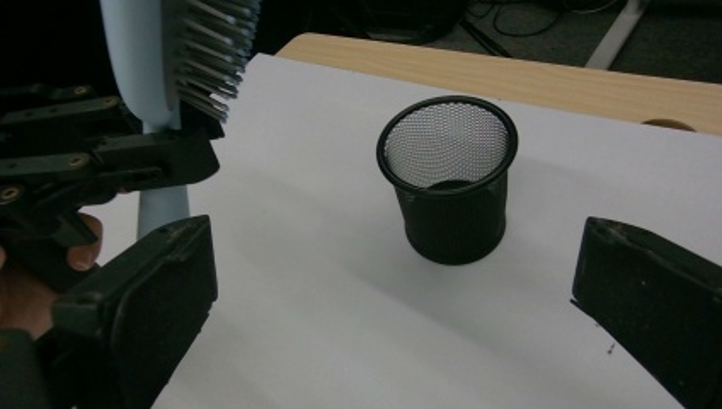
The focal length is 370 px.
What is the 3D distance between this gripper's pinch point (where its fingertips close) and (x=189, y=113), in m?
0.091

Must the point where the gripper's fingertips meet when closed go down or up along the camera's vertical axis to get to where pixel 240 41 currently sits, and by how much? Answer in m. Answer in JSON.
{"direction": "up", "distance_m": 0.056}

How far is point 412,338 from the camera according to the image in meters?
0.267

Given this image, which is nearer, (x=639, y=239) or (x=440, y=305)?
(x=639, y=239)

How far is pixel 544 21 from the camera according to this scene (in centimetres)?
150.4

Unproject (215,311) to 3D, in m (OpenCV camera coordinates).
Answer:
(-0.128, 0.095, 0.326)

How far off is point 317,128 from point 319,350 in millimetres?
257

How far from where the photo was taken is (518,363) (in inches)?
9.44

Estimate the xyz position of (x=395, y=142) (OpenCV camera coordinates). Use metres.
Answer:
(0.026, -0.044, 0.268)

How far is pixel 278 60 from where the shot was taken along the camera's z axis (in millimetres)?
565

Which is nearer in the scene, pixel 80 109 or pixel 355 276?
pixel 80 109

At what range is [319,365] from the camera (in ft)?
0.898

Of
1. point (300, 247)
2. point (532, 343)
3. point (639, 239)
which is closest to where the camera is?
point (639, 239)

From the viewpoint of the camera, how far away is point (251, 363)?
0.946 ft

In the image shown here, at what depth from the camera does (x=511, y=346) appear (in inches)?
9.71

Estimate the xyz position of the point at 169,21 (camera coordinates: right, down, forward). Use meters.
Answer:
(-0.052, -0.050, 0.100)

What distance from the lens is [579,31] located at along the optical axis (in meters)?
1.410

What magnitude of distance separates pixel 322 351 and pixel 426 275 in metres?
0.099

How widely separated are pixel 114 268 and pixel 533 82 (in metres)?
0.456

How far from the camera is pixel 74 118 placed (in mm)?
162

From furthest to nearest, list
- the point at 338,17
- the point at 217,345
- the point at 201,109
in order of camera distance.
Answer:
the point at 338,17 → the point at 217,345 → the point at 201,109

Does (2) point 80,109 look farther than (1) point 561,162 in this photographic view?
No

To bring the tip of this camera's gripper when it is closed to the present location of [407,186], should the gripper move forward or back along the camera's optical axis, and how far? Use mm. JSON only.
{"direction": "forward", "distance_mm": 114}

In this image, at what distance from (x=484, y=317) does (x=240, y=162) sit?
0.319m

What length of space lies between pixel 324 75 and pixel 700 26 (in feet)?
4.869

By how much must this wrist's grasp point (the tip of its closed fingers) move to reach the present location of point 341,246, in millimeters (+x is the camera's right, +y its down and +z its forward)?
(-26, 32, 220)

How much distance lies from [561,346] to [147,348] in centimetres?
25.2
